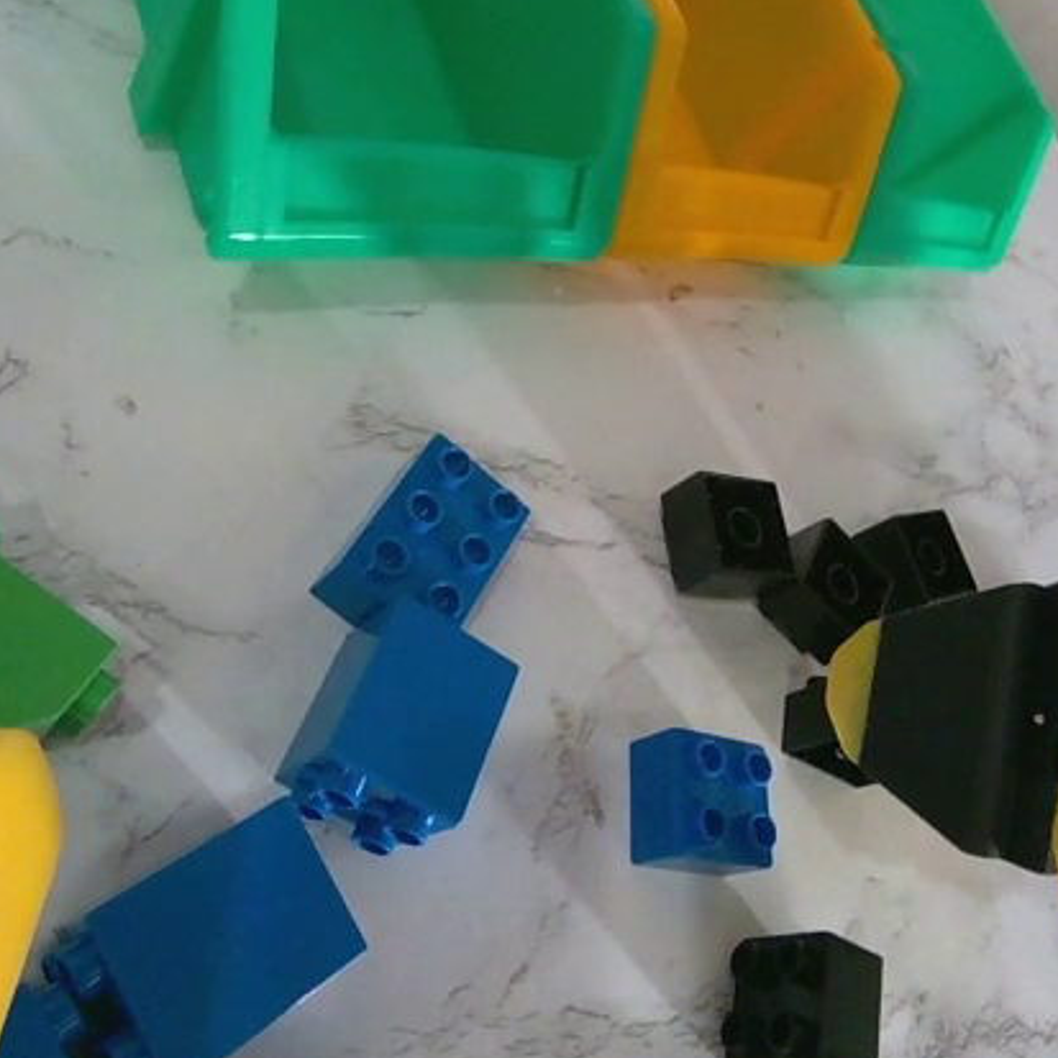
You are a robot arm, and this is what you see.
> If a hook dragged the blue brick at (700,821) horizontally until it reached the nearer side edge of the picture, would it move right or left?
Right
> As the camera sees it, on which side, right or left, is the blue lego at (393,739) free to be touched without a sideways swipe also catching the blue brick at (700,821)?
Left
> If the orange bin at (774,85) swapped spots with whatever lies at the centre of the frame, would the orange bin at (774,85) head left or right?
Left
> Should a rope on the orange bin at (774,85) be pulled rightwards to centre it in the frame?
No
